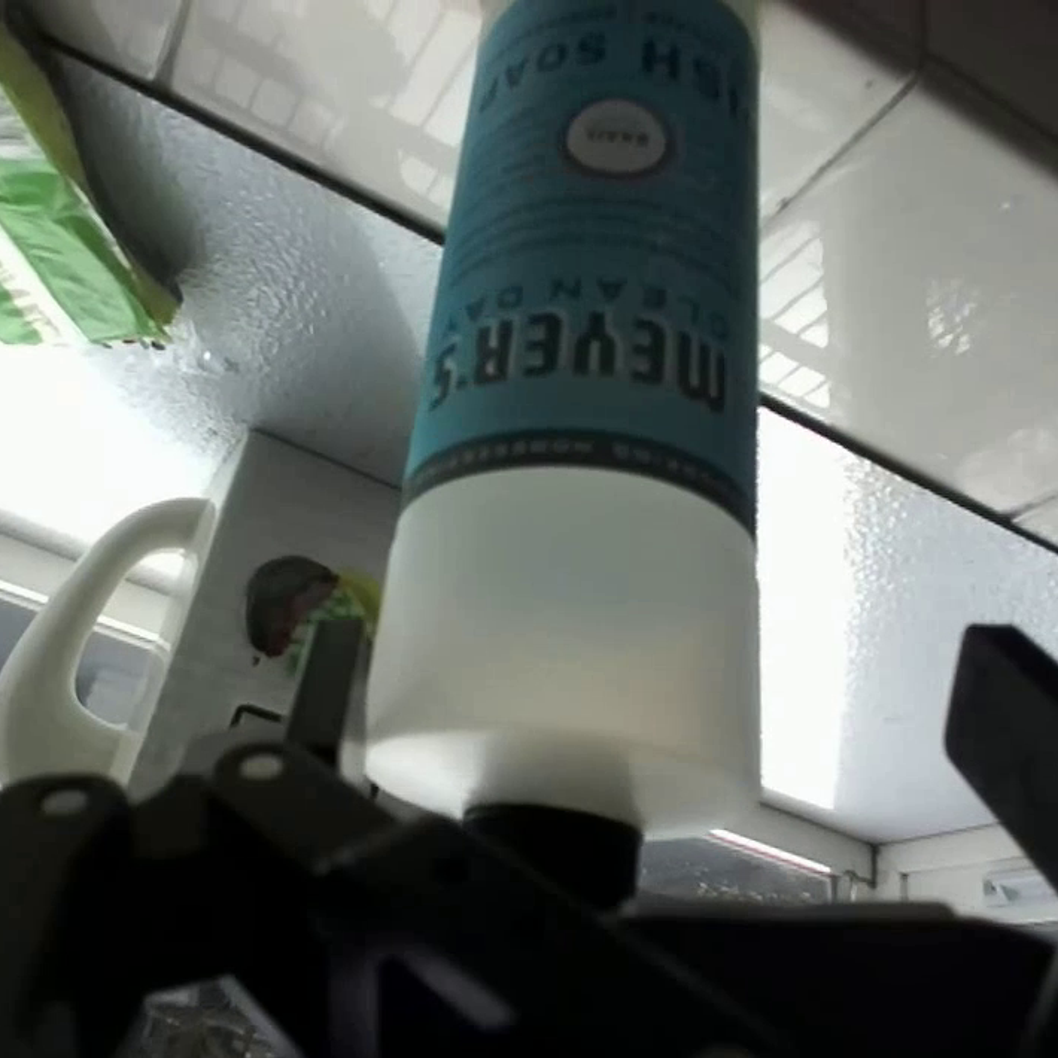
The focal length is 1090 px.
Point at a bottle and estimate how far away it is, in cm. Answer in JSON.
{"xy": [561, 695], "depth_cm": 15.0}
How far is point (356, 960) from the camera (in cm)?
9.5
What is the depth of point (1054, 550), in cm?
39.3
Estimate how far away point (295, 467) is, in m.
0.420
